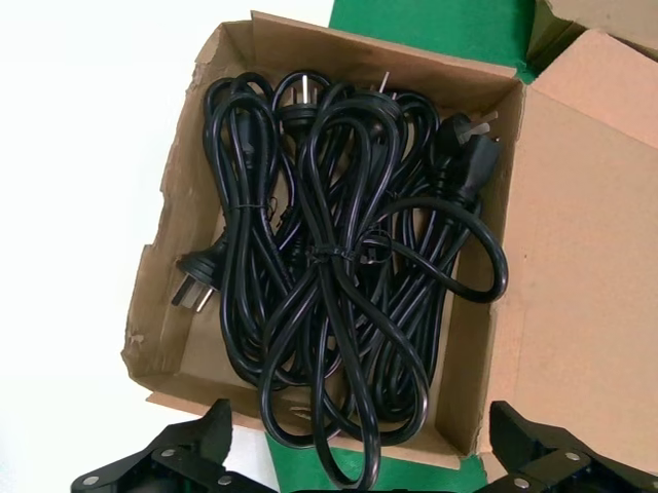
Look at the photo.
depth from camera for pixel x=464, y=289
1. 224 millimeters
2. 108 millimeters
Answer: 1.
depth from camera for pixel x=37, y=158
1. 165 millimeters
2. 478 millimeters
3. 281 millimeters
Answer: 3.
depth from camera for pixel x=86, y=41
1. 671 millimeters
2. 295 millimeters
3. 445 millimeters
Answer: 2.
depth from camera for pixel x=90, y=382
1. 510 millimeters
2. 139 millimeters
3. 266 millimeters
Answer: 3.
